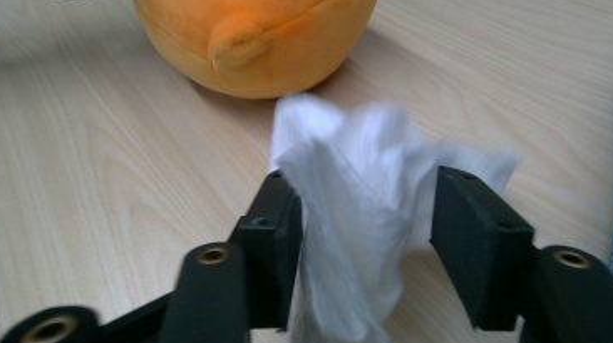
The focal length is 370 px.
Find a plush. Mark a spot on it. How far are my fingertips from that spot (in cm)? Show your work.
Where the fingertips would meet: pixel (361, 188), depth ≈ 11.2 cm
Plush: pixel (255, 29), depth ≈ 16.9 cm
Ahead = object depth − fingertip depth = 16.9 − 11.2 = 5.7 cm
Right of the fingertips ≈ -4.5 cm
Down from the fingertips ≈ -7.1 cm
Straight-line distance = √(ahead² + right² + down²) = √(5.7² + (-4.5)² + (-7.1)²) = 10.2 cm
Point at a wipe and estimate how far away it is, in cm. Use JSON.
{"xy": [352, 293], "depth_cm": 9.2}
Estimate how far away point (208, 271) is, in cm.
6.2
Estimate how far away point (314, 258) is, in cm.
9.2
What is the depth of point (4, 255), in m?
0.175
